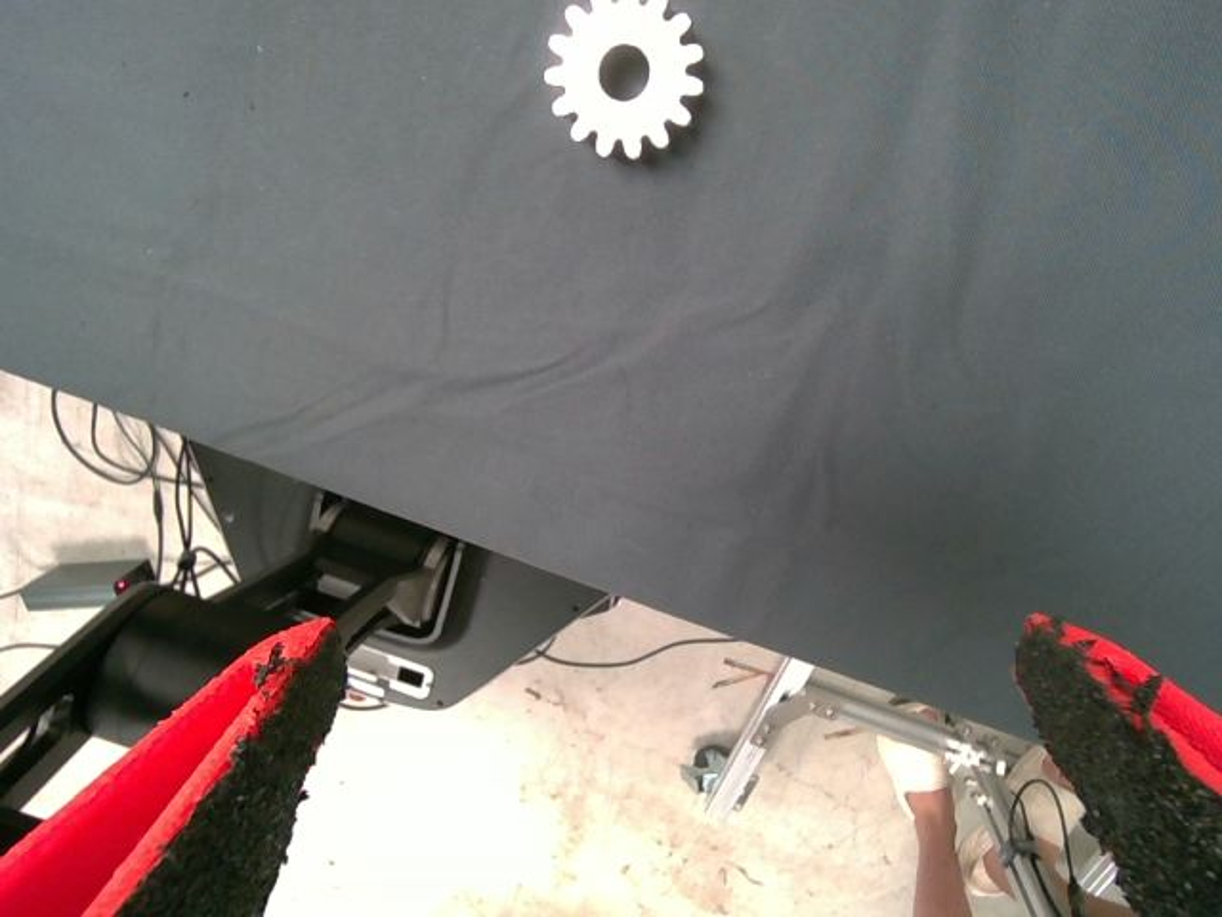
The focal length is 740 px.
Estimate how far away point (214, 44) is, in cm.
25.9
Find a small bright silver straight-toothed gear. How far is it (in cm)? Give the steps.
Location: (638, 119)
Edges: (547, 80), (701, 80)
Apparent size = 701 - 547 = 154 px
Real size ≈ 4.9 cm
Distance from the camera = focal length × real size / apparent size = 740 × 4.9 / 154 = 23.5 cm
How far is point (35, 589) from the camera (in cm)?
123.1
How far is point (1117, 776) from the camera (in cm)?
7.8
